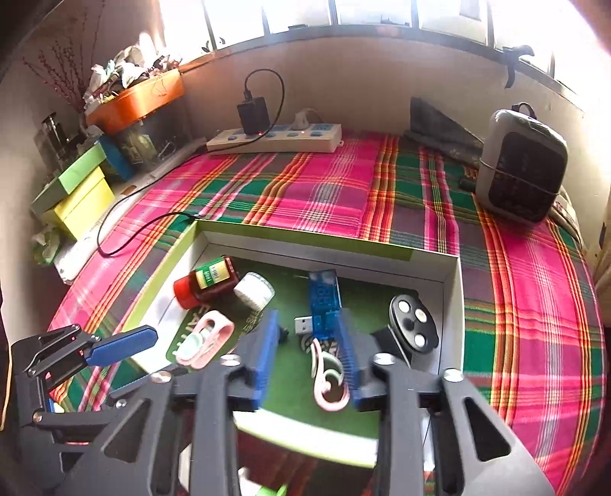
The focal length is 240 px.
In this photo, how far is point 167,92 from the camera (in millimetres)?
370

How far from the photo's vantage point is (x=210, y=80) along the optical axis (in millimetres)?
394

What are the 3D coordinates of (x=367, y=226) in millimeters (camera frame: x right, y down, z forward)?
(64, -30, 231)

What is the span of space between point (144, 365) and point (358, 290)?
18.5cm

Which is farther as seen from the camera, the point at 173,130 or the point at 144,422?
the point at 173,130

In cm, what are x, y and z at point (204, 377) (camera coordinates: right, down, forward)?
(-3.5, 4.3, 7.0)

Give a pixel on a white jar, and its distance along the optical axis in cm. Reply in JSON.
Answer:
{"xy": [254, 290], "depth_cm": 16.7}

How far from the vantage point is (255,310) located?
7.21 inches

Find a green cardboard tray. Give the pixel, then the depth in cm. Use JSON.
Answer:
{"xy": [306, 235], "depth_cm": 18.5}

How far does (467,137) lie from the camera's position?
270mm

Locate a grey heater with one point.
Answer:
(521, 164)

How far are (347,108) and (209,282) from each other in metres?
0.39

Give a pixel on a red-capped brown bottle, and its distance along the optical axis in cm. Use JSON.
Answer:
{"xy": [208, 281], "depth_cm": 17.4}

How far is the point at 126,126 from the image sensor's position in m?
0.34

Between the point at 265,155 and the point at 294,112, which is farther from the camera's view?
the point at 294,112

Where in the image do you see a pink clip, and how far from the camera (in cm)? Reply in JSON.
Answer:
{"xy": [204, 340], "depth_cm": 15.2}

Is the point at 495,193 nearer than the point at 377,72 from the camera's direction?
Yes

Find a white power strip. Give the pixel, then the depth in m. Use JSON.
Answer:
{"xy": [275, 139], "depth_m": 0.356}

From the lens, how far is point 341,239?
17.6 cm

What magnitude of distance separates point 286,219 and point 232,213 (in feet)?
0.23

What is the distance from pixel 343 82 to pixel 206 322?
1.393 feet

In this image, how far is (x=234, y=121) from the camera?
467 millimetres

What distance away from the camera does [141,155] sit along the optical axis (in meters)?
0.42
